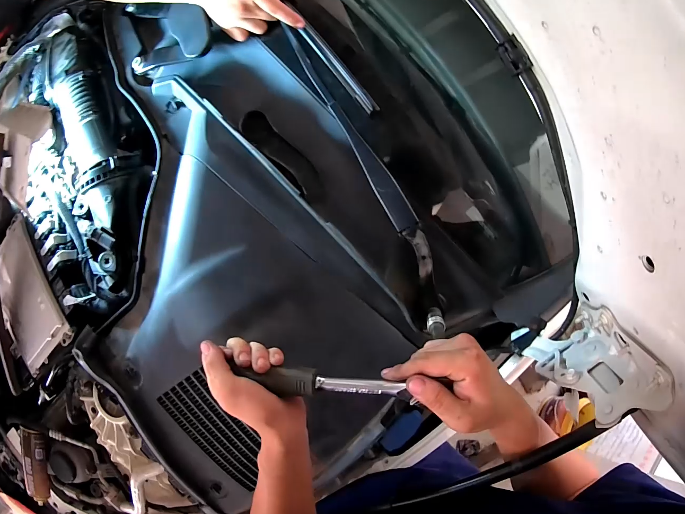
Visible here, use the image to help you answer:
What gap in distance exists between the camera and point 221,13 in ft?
1.095

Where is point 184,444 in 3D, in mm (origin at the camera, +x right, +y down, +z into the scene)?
(-231, 262, 368)

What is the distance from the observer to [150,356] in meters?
0.355

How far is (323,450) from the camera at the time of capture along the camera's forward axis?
411 millimetres

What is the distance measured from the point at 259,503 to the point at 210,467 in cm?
14.3

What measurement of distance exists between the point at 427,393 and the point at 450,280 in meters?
0.231

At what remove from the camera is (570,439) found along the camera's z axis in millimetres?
217

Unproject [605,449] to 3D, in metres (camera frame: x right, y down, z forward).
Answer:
(1.708, 1.243, 1.312)

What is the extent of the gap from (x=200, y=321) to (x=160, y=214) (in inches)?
5.91

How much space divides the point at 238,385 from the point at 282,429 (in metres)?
0.061

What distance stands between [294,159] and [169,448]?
1.456 feet

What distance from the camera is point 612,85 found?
114 millimetres

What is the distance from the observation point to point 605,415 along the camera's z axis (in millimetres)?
185

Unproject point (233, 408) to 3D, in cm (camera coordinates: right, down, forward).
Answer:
(-10.3, 13.8, 26.7)

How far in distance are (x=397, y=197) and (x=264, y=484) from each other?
13.98 inches

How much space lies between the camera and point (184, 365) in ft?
1.174

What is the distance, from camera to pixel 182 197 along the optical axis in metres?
0.374

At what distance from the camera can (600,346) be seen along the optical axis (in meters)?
0.258
